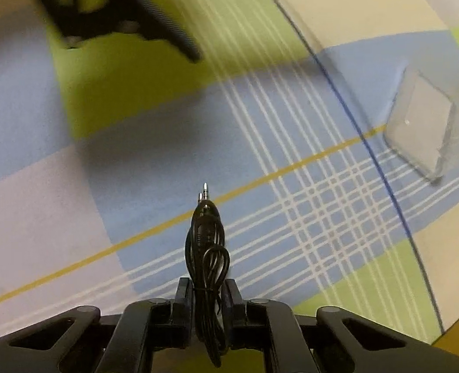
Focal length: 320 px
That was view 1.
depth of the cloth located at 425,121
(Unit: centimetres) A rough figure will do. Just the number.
21
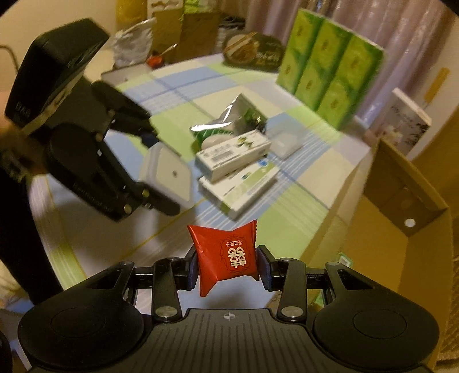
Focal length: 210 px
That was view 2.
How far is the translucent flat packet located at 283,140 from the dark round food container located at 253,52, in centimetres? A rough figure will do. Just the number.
36
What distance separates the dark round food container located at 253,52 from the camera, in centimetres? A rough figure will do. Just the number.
54
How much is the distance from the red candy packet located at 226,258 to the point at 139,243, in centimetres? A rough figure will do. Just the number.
17
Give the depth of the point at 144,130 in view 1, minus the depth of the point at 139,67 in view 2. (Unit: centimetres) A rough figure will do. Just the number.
-65
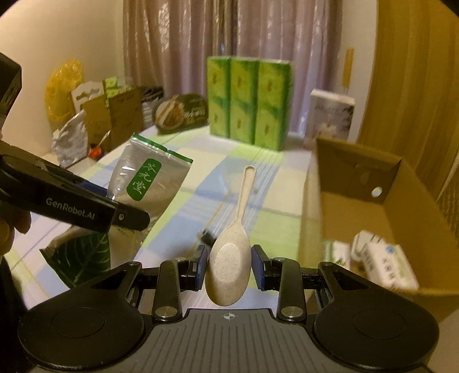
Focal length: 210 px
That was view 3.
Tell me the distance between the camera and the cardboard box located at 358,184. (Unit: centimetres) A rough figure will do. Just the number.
41
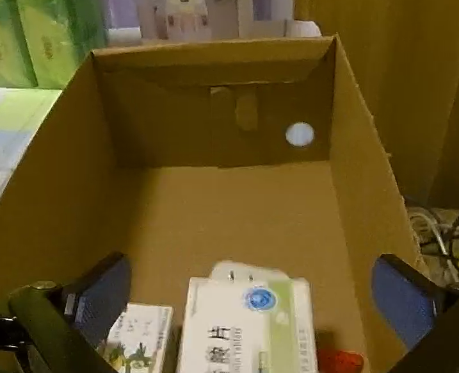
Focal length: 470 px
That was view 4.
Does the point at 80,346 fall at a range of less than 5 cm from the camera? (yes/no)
no
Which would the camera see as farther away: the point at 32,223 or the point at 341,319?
point at 341,319
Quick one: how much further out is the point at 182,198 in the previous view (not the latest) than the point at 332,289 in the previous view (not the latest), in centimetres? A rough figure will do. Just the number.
36
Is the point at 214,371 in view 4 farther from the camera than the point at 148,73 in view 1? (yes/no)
yes
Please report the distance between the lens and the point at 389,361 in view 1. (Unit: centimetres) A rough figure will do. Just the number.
6
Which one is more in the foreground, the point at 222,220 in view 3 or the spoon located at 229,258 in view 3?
spoon located at 229,258 in view 3
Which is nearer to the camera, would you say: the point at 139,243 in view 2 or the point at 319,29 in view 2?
point at 139,243 in view 2
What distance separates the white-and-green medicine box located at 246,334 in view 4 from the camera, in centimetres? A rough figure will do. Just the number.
25
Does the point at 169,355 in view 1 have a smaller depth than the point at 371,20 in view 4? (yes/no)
yes
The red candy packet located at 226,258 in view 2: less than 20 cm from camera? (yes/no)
yes
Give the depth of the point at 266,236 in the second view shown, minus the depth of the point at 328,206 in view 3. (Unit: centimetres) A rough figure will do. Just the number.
-11
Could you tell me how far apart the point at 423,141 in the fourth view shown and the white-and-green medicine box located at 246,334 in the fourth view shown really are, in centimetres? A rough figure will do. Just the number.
71
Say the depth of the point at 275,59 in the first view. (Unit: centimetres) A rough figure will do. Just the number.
20
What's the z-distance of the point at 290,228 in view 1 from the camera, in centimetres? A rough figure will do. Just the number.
18
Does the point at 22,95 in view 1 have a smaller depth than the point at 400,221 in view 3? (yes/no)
yes
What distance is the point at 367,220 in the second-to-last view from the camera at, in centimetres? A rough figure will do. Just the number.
38
